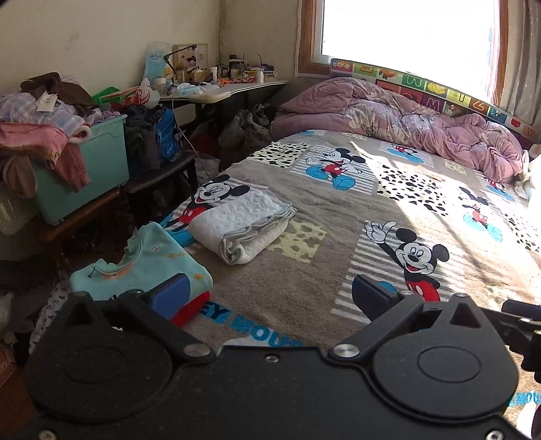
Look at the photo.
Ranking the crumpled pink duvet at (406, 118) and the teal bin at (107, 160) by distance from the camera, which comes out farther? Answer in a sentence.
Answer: For the crumpled pink duvet at (406, 118) versus the teal bin at (107, 160), the deeper object is the crumpled pink duvet.
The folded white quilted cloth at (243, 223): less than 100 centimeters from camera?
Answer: yes
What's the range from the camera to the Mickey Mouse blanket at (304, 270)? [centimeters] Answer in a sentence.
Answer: Measured from the camera, the Mickey Mouse blanket at (304, 270) is 48.3 centimeters away.
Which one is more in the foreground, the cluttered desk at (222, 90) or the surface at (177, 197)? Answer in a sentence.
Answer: Looking at the cluttered desk at (222, 90) and the surface at (177, 197), what sits nearer the lens is the cluttered desk at (222, 90).
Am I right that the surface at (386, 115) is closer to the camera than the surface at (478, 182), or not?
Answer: no
